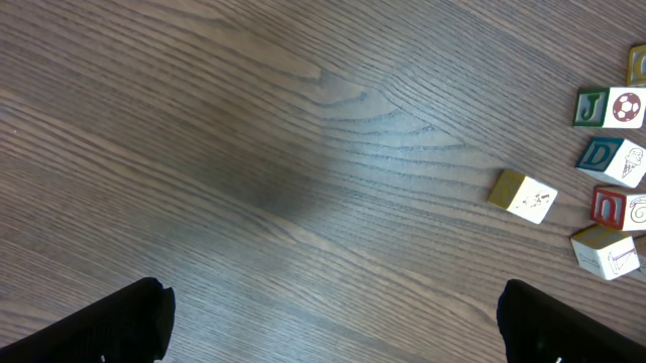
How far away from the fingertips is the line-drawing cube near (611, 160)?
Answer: 27.6 centimetres
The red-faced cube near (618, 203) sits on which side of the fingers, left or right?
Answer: right
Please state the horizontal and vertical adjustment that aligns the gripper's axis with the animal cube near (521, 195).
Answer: 15.2 centimetres to the right / 4.7 centimetres down
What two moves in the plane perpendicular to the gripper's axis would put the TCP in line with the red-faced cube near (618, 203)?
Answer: 24.0 centimetres to the right / 5.9 centimetres down
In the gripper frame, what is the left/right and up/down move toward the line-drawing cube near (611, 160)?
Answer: 22.2 centimetres to the right / 2.3 centimetres down
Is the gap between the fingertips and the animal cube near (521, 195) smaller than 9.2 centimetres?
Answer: nope
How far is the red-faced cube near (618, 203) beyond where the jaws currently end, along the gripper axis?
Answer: 16.0 centimetres
